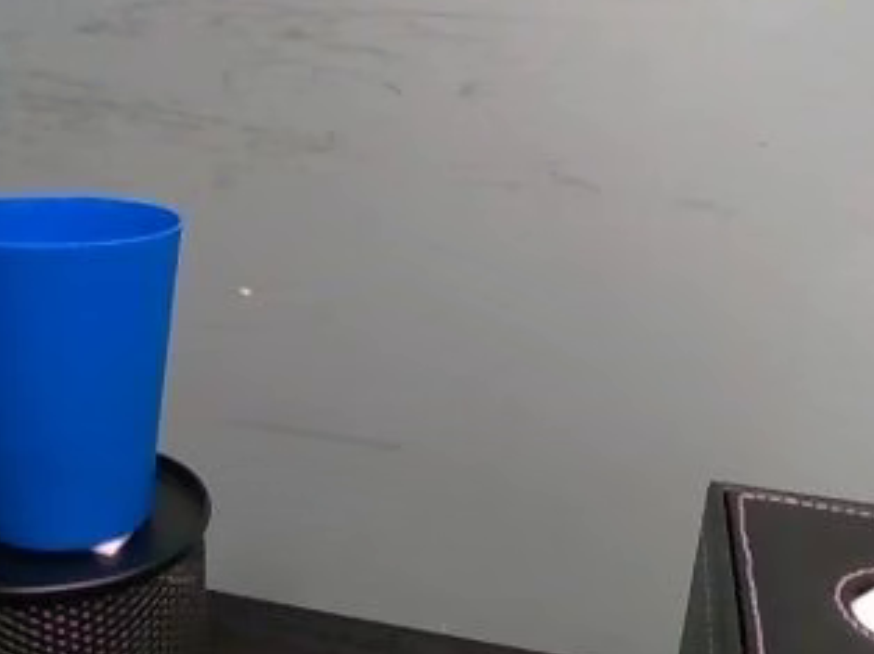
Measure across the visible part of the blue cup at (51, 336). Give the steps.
Actual size ≈ 9.4 cm
Edge pixels: (51, 198), (51, 549)
Size in the image = 549 - 198 = 351 px
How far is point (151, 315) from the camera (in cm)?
26.5
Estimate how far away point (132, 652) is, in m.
0.27
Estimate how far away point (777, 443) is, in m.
0.64
